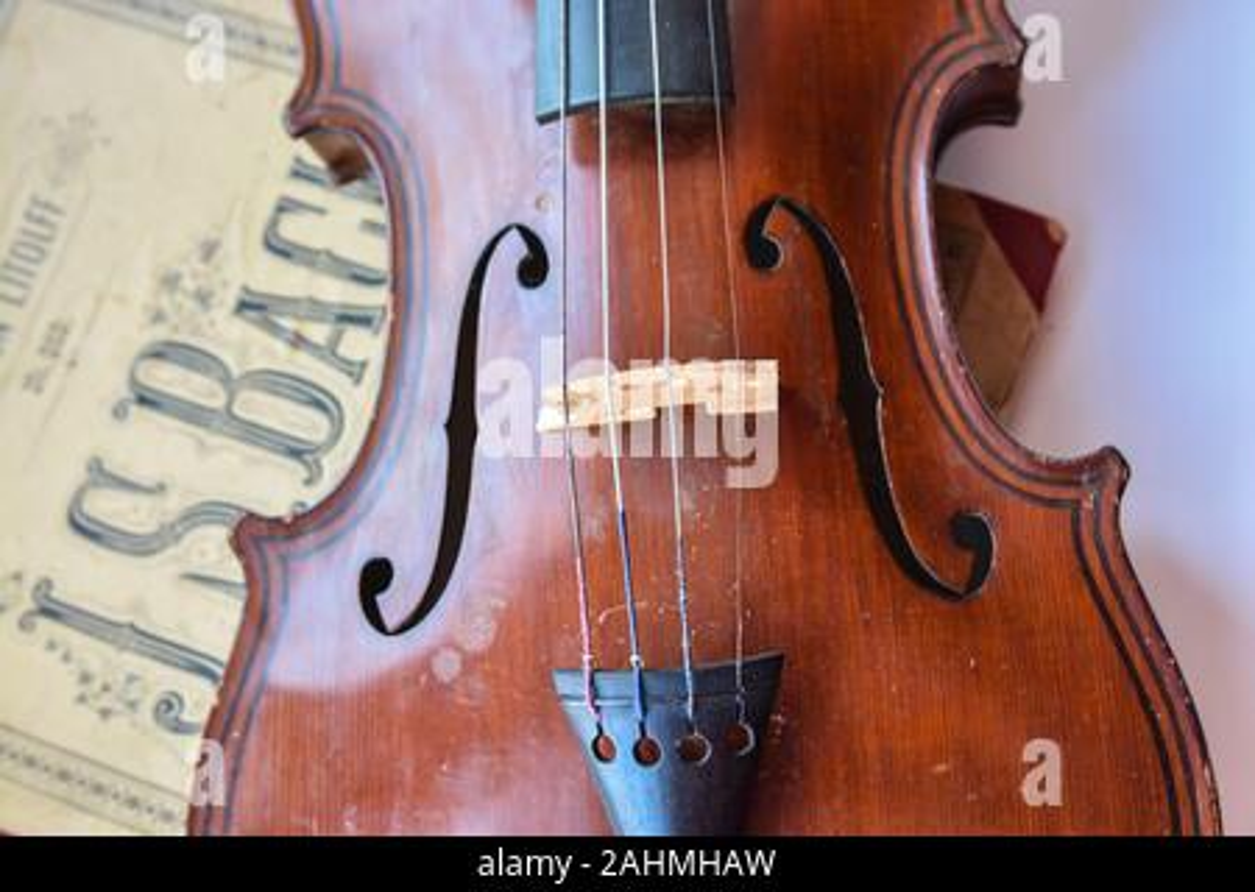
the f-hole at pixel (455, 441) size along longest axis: 77 mm
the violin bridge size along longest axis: 41 mm
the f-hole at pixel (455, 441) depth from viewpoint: 361 mm
